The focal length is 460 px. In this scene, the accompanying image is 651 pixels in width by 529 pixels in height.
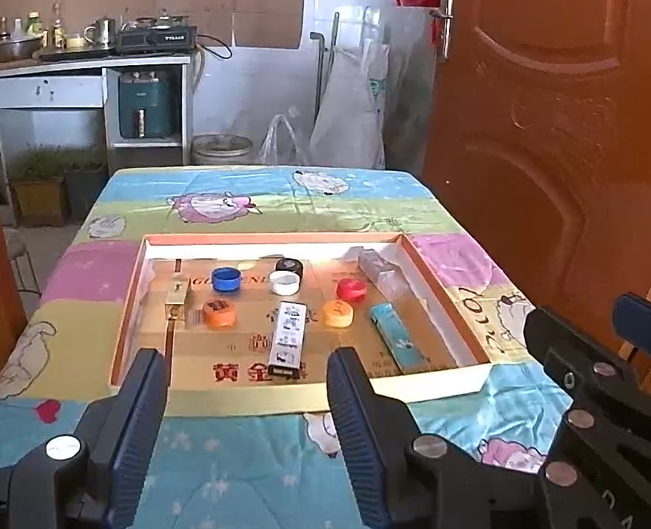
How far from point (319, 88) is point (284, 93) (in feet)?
0.592

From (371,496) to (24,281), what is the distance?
1.700 m

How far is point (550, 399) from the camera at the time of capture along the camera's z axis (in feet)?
1.207

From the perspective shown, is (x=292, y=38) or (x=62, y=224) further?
(x=292, y=38)

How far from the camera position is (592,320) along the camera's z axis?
0.686m

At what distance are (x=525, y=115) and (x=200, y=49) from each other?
5.412 feet

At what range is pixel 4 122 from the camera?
151.2 cm

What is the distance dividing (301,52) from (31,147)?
1.408m

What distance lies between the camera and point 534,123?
31.69 inches

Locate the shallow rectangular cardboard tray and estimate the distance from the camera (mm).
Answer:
[447,376], 346 mm

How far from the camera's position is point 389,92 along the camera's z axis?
1.708 m

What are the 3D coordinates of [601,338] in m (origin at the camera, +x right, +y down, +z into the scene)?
(0.474, 0.127, 0.662)

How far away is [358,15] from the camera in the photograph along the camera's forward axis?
2.050m

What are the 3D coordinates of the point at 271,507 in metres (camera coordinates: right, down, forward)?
(-0.029, 0.157, 0.262)

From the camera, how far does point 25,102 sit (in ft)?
4.782

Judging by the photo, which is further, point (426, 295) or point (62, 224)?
point (62, 224)

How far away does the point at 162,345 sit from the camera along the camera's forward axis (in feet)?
1.197

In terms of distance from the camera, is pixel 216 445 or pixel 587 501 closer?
pixel 587 501
